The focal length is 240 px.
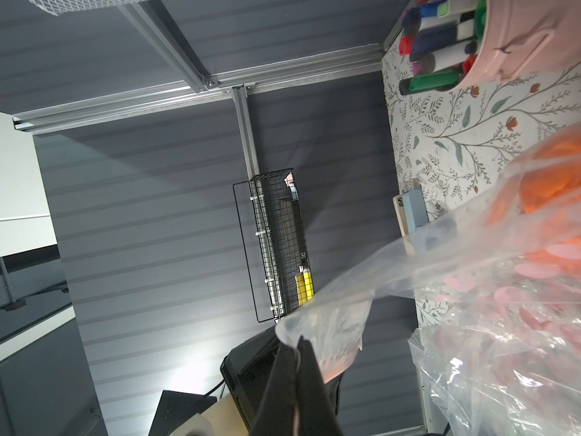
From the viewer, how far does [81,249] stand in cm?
69.2

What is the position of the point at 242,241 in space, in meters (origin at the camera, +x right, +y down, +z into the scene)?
(-0.132, 0.058, 0.686)

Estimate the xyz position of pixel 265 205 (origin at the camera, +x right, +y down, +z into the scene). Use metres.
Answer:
(-0.065, -0.033, 0.654)

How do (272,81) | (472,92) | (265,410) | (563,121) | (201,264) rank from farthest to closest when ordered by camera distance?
(201,264)
(272,81)
(472,92)
(563,121)
(265,410)

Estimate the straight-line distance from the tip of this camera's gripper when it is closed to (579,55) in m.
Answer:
0.319

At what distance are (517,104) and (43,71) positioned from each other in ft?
2.607

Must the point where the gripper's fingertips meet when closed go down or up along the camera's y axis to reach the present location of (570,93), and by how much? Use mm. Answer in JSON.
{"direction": "up", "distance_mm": 159}

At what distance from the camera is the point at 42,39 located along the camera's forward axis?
0.416 meters

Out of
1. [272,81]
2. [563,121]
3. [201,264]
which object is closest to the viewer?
[563,121]

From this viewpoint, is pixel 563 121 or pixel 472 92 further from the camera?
pixel 472 92

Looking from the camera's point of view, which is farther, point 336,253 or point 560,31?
point 336,253

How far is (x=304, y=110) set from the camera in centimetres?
65.1

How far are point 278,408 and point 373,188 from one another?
25.94 inches

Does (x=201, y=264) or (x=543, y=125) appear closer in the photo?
(x=543, y=125)

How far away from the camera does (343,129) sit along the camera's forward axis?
65.4cm

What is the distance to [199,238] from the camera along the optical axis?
0.687 m

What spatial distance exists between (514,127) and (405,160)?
283 millimetres

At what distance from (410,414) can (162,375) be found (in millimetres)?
742

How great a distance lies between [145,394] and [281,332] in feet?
2.809

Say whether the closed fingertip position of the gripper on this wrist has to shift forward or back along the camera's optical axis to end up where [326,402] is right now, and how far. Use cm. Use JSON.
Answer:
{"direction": "back", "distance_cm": 3.2}

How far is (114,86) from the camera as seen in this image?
588mm

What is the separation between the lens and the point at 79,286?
70.1cm

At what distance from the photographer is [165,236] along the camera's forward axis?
0.687 meters

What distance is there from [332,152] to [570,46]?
489 mm

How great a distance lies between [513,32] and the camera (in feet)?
0.575

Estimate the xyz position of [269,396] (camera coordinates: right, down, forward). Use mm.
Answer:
(-6, 45, 67)

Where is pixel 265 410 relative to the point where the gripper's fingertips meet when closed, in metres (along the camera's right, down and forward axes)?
(-0.011, -0.004, -0.033)
